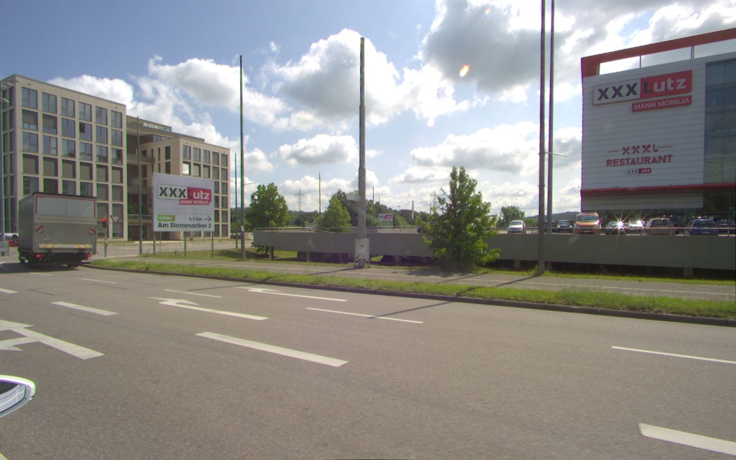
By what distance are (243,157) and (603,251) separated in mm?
19078

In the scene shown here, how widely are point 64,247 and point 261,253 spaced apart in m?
26.6

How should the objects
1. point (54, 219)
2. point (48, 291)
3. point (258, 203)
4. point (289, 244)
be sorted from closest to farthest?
point (48, 291)
point (54, 219)
point (289, 244)
point (258, 203)

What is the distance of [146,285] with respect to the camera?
41.8 feet

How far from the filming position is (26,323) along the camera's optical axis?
675 centimetres

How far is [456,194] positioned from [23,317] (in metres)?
14.1

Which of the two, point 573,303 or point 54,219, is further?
point 54,219

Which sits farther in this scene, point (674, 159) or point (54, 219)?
point (674, 159)

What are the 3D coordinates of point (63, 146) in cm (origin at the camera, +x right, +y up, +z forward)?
(-5414, 1547, 6689)

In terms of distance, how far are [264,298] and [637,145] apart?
224 ft

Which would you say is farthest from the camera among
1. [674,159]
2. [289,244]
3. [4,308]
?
[674,159]

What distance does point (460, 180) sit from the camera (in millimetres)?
15822

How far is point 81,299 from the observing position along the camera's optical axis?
968 centimetres

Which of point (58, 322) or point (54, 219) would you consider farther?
point (54, 219)

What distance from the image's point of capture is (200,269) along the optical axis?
16.2 m

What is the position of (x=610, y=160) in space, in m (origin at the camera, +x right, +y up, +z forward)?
(39.22, 11.97, 60.98)

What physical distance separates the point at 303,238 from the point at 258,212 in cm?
1966

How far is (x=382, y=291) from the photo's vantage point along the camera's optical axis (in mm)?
10657

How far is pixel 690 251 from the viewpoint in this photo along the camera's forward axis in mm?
15404

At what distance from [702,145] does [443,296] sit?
67011 millimetres

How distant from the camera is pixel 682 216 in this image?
56.9 metres

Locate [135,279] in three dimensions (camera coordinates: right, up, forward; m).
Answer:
(-8.88, -1.56, 14.32)

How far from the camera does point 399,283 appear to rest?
11.6 m
